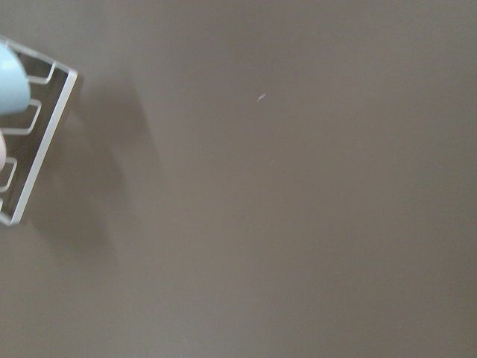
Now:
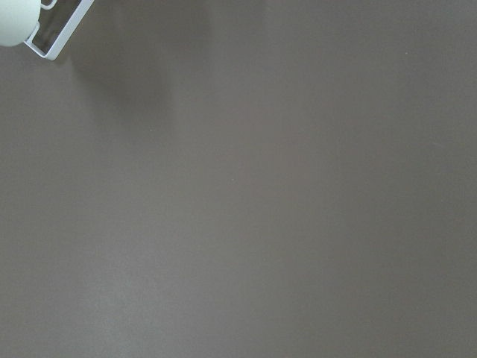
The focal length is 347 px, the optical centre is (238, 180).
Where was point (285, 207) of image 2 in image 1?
[212, 302]
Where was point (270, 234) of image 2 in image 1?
[206, 327]
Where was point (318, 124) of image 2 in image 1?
[220, 230]
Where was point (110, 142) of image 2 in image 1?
[70, 275]
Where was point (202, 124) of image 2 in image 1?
[133, 248]
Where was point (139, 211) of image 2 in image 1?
[103, 327]
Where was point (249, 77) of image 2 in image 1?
[159, 205]
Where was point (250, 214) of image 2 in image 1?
[186, 313]
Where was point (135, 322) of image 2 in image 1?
out of view
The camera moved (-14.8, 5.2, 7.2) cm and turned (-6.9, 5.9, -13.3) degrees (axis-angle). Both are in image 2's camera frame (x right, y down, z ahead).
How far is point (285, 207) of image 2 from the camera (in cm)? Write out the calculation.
Same point in image 1: (212, 302)
Lens distortion: small
Corrected for the turn = (212, 302) rotated by (6.9, -5.9, 13.3) degrees = (155, 246)
Disparity in x = 155 - 285 = -130 px
Pixels from centre = 155 - 238 = -83 px
Depth = (focal length * move right - pixels from centre * move ahead) / disparity = (347 * (-14.8) - (-83) * 7.2) / (-130) = (-5135.6 - (-597.6)) / (-130) = -4538 / (-130) = 34.9 cm
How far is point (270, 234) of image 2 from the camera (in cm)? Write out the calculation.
Same point in image 1: (206, 327)
Lens distortion: small
Corrected for the turn = (206, 327) rotated by (6.9, -5.9, 13.3) degrees = (144, 268)
Disparity in x = 144 - 270 = -126 px
Pixels from centre = 144 - 238 = -94 px
Depth = (focal length * move right - pixels from centre * move ahead) / disparity = (347 * (-14.8) - (-94) * 7.2) / (-126) = (-5135.6 - (-676.8)) / (-126) = -4458.8 / (-126) = 35.4 cm
